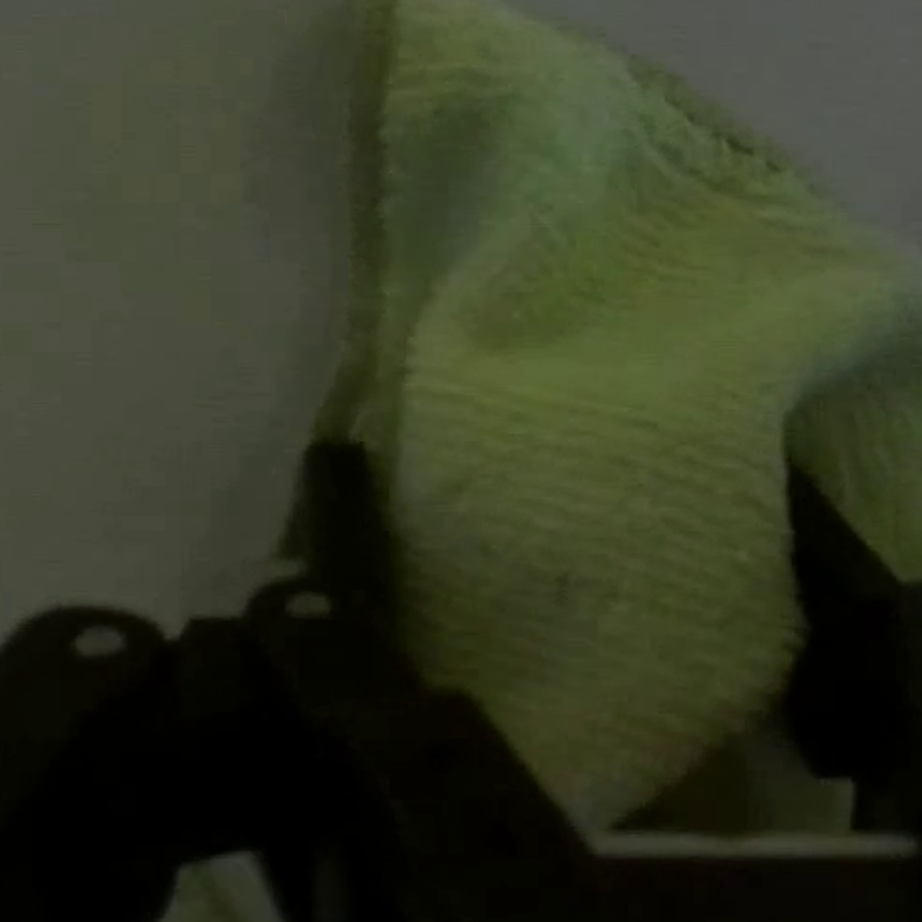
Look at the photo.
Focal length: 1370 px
the yellow-green cloth_width = 3.3 in
the yellow-green cloth z-depth = 5.7 in
